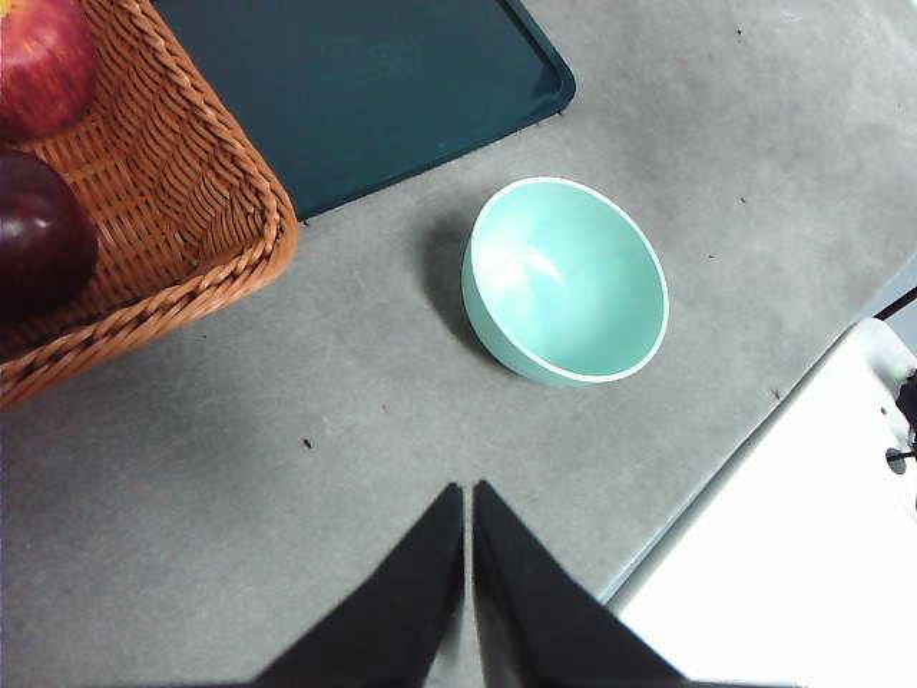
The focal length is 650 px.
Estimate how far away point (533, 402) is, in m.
0.373
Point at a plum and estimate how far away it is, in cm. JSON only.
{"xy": [36, 237], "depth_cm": 23.8}
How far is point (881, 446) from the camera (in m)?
0.469
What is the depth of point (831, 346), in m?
0.492
